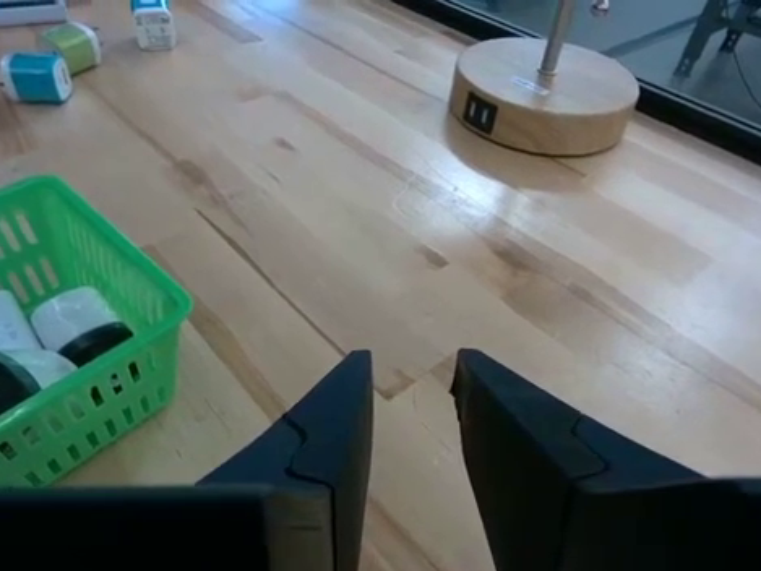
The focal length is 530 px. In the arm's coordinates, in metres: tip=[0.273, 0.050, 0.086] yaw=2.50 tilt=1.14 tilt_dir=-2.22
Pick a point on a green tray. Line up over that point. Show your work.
Green tray: pixel (25, 242)
Where the gripper would land: (399, 552)
Error right in the picture: about -0.163 m
Error up in the picture: about 0.113 m
Picture right, in the arm's axes = (cos(yaw), sin(yaw)) = (cos(2.50), sin(2.50)) = (-0.801, 0.598)
Picture up, in the arm's axes = (-sin(yaw), cos(yaw)) = (-0.598, -0.801)
Move = error right * picture right + error up * picture up = -0.163 * (-0.801, 0.598) + 0.113 * (-0.598, -0.801) = (0.063, -0.188) m
New position = tip + move = (0.273, 0.050) + (0.063, -0.188) = (0.336, -0.138) m
Distance to move = sqrt(0.063^2 + (-0.188)^2) = 0.198 m
Lined up before moving (within 0.02 m)? 0.198 >= 0.02, so no
